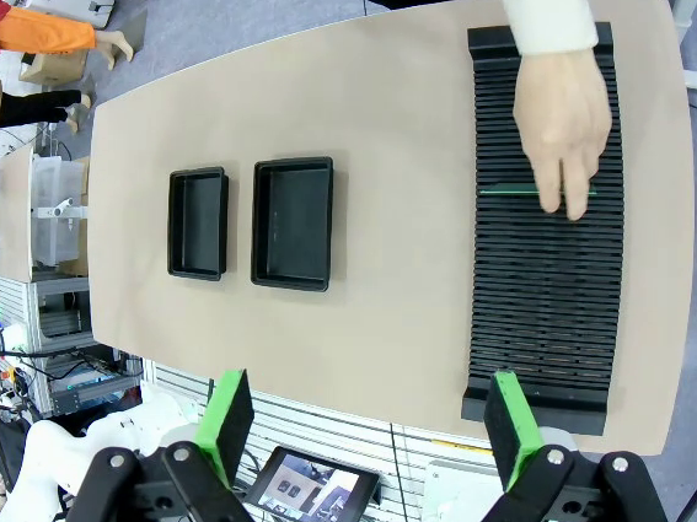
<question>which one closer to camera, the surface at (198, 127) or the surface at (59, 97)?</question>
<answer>the surface at (198, 127)</answer>
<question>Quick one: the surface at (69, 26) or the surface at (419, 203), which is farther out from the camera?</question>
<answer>the surface at (69, 26)</answer>
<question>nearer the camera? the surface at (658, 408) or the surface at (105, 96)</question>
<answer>the surface at (658, 408)</answer>
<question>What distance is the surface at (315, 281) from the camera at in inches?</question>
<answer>25.2 in</answer>
